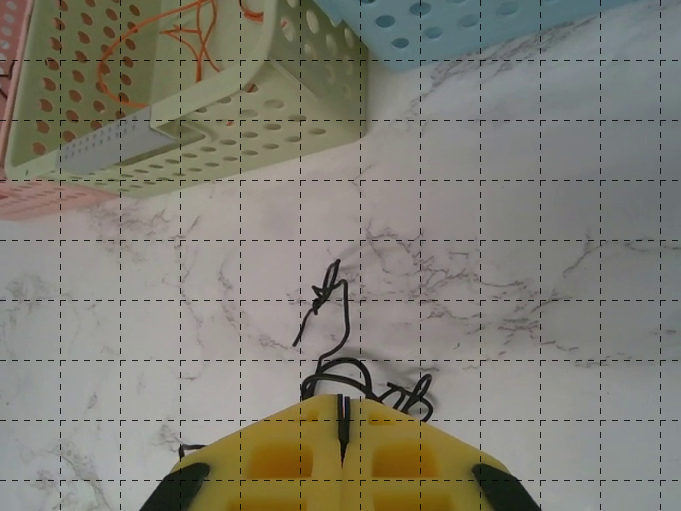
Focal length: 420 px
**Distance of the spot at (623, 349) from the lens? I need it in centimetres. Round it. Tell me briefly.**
Looks like 14 cm.

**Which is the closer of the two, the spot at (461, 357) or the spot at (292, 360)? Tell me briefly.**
It looks like the spot at (461, 357) is nearer.

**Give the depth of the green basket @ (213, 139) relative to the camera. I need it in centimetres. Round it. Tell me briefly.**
20 cm, roughly.

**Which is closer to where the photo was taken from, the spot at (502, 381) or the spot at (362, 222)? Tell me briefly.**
The spot at (502, 381) is nearer the lens.

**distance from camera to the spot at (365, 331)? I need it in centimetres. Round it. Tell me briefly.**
Approximately 19 cm.

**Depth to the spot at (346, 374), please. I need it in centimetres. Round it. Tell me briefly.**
That's 20 cm.

